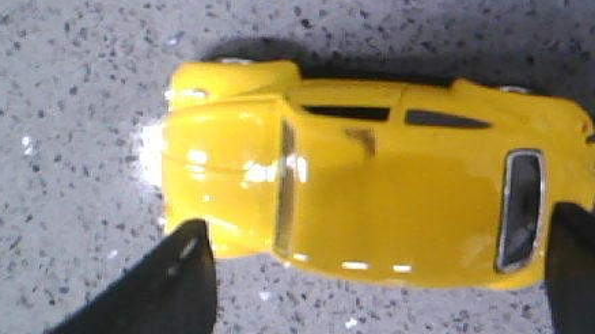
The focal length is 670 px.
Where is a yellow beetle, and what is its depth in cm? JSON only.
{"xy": [362, 179], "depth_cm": 13.7}
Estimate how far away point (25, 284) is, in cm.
18.9
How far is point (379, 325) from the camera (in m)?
0.180
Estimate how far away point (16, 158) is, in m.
0.185
